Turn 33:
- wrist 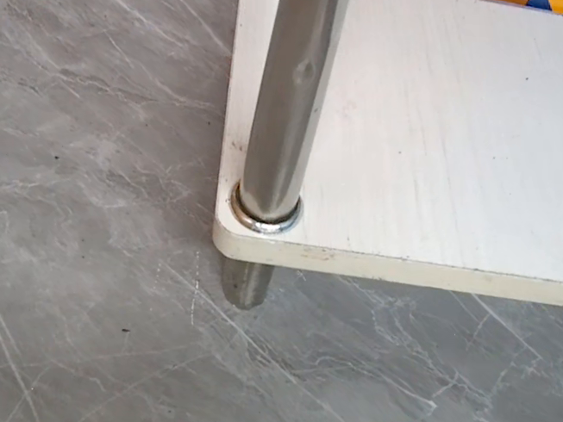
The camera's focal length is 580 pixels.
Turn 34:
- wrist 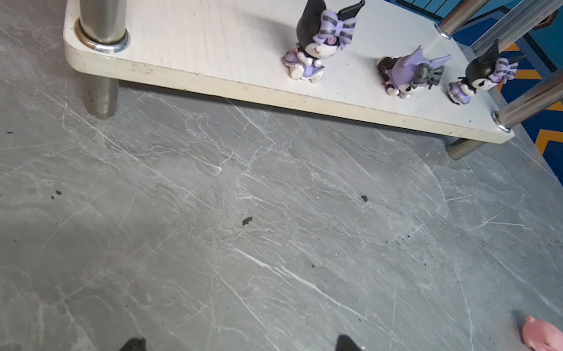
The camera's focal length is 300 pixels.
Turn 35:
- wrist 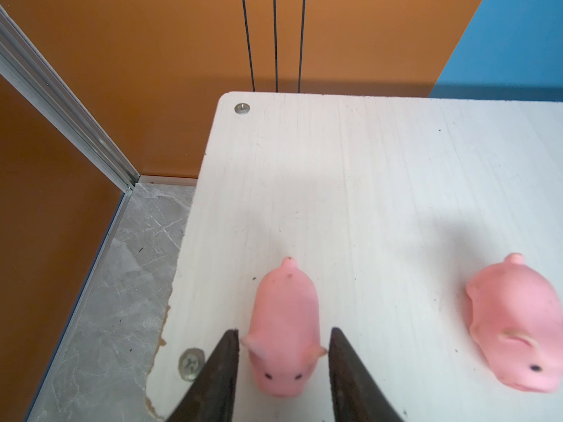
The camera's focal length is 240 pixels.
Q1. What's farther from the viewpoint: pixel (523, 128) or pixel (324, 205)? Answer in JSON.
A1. {"estimate": "pixel (523, 128)"}

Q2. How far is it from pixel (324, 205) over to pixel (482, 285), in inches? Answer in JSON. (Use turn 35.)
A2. {"estimate_in": 3.3}

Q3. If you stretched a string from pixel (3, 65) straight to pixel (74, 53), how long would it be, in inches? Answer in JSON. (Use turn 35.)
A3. {"estimate_in": 3.7}

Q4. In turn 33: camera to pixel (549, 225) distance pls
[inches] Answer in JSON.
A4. {"estimate_in": 10.6}

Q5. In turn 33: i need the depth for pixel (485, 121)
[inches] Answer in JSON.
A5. {"estimate_in": 12.0}

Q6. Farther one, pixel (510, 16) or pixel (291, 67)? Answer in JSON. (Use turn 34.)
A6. {"estimate": "pixel (510, 16)"}

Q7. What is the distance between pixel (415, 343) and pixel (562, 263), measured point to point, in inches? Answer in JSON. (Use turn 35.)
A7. {"estimate_in": 3.8}

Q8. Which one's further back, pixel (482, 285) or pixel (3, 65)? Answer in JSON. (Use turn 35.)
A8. {"estimate": "pixel (3, 65)"}

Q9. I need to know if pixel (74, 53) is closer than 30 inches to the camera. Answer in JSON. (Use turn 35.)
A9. {"estimate": true}

